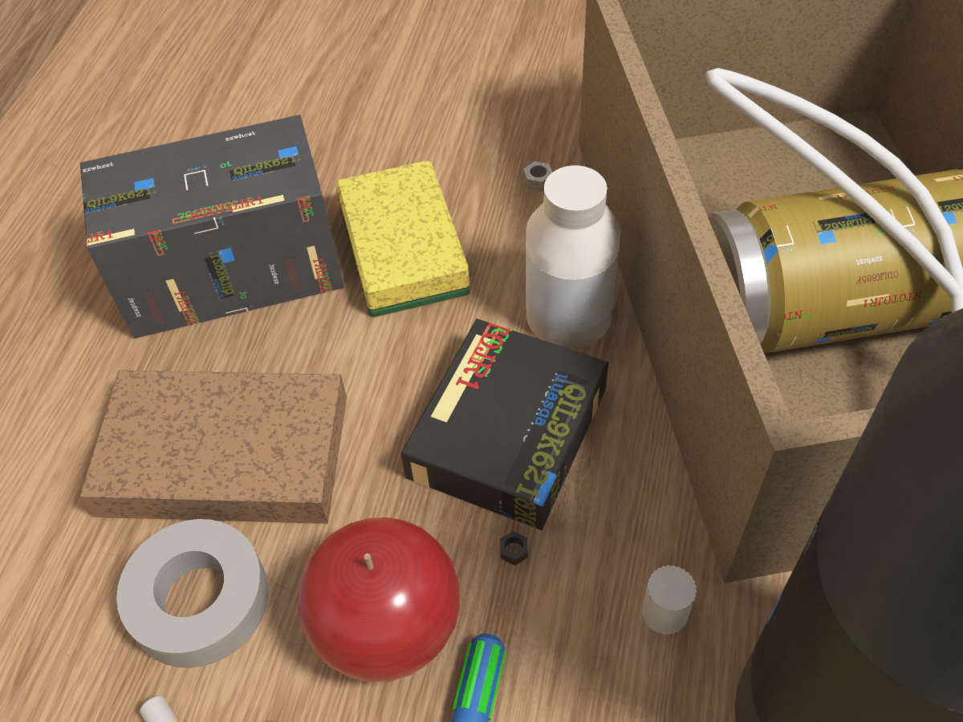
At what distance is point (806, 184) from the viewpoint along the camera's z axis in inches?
24.29

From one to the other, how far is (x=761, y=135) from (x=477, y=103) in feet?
0.603

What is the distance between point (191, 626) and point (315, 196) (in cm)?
21.9

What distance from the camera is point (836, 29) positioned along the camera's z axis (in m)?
0.595

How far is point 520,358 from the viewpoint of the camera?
52.1 cm

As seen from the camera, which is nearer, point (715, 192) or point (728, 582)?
point (728, 582)

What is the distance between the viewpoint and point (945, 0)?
55.4 cm

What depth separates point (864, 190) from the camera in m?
0.510

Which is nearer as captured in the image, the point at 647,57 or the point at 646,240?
the point at 646,240

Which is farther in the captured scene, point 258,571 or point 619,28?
point 619,28

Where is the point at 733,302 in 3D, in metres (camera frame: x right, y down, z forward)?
(0.103, -0.024, 0.419)

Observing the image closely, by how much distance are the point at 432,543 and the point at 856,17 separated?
39.4cm

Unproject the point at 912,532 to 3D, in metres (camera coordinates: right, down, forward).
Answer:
(0.104, 0.041, 0.248)

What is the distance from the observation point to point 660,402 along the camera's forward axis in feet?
1.753

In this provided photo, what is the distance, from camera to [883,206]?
499mm

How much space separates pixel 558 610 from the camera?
47.0cm

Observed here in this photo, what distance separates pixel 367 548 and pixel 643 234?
0.706 feet
